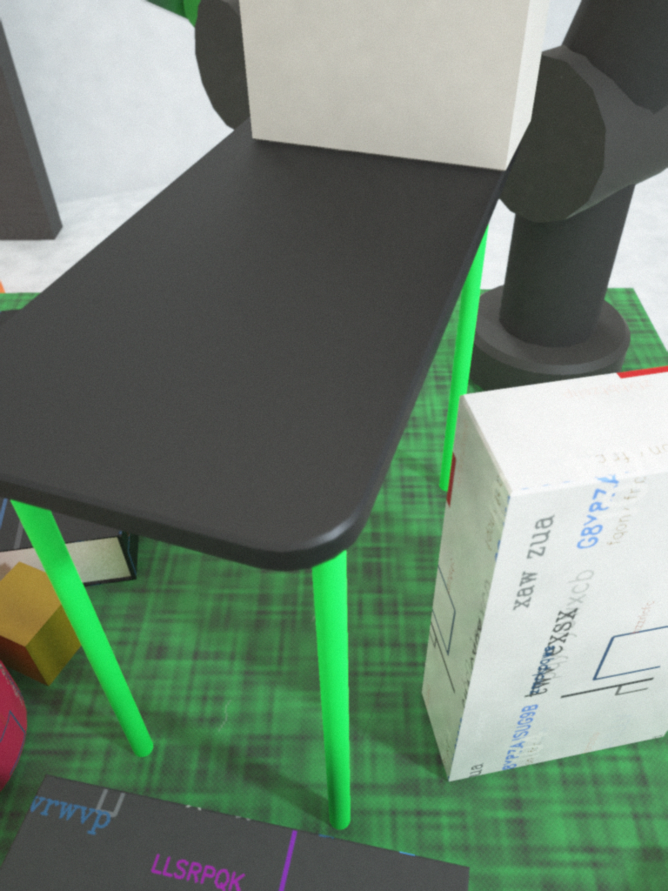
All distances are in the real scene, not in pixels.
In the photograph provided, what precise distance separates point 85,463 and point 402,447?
29.5 cm

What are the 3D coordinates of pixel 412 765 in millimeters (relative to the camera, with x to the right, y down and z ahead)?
(32, 130, 292)

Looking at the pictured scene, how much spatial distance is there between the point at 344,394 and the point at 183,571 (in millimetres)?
231

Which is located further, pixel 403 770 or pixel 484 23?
pixel 403 770

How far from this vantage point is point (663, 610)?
0.735ft

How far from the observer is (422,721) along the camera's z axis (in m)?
0.305

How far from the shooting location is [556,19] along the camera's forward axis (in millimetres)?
2803

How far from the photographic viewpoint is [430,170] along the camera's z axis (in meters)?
0.249

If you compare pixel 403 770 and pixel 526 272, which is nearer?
pixel 403 770

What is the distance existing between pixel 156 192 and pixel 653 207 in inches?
68.01

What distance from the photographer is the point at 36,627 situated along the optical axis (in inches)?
11.98

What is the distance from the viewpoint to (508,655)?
225 mm

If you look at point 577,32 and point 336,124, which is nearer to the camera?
point 336,124

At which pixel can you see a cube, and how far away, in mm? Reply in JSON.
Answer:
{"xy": [34, 626], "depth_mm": 305}

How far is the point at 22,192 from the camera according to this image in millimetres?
2229

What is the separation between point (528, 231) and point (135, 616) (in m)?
0.293

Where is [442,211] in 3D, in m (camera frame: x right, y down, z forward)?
(0.034, -0.074, 0.227)

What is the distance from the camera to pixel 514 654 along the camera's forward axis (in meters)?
0.225
